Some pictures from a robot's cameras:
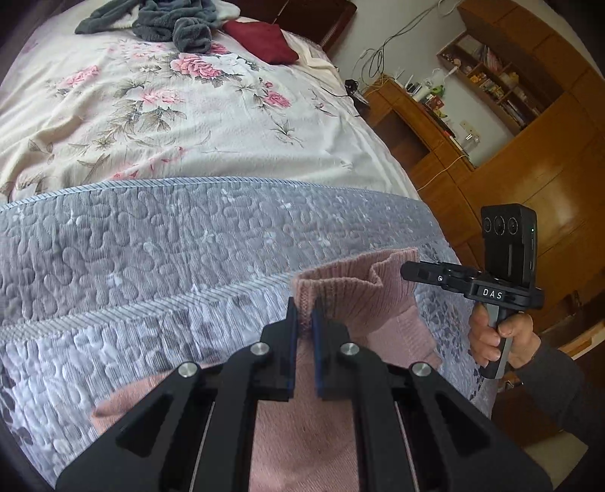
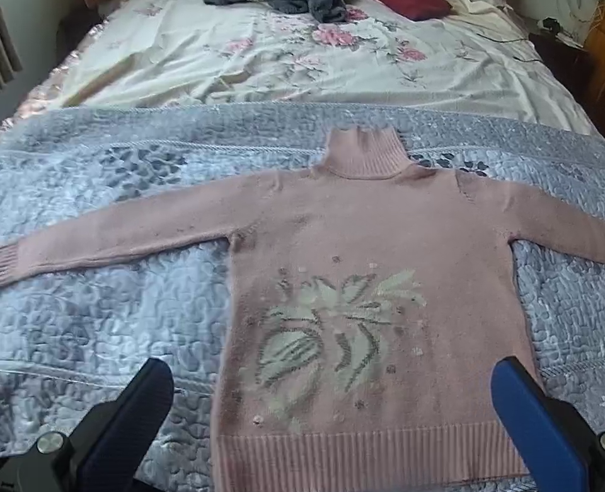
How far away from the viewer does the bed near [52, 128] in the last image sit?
That's 75.0 centimetres.
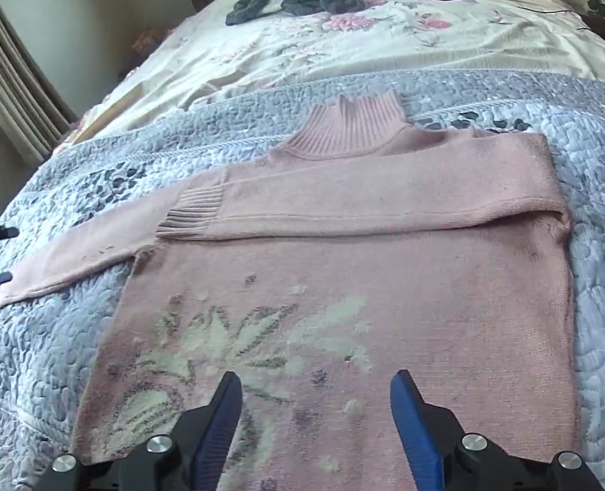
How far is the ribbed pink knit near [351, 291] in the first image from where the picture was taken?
It's roughly 15.2 centimetres from the lens.
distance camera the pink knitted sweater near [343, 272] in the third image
Roughly 29.2 centimetres from the viewpoint.
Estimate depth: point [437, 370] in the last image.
That's 20.7 centimetres.
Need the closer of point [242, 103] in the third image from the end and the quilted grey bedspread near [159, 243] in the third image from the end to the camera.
the quilted grey bedspread near [159, 243] in the third image from the end
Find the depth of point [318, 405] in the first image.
I'd say 22.5 centimetres.
